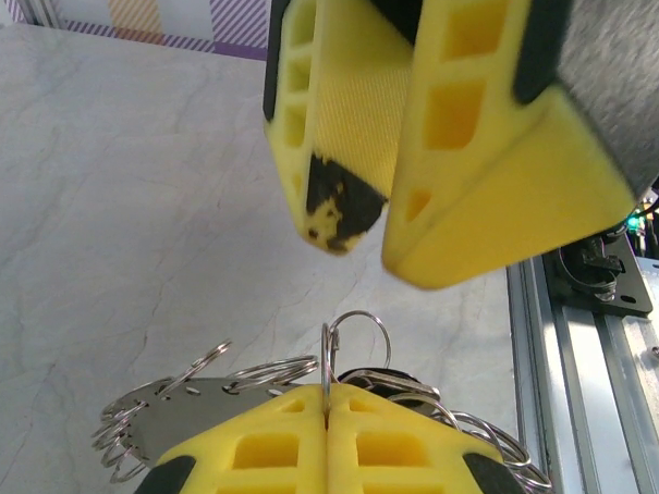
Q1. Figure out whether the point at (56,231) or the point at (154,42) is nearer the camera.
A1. The point at (56,231).

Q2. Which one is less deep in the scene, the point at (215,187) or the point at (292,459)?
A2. The point at (292,459).

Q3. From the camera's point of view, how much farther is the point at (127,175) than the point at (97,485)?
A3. 18.0 centimeters.

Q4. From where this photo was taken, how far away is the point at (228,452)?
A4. 6.6 centimeters.

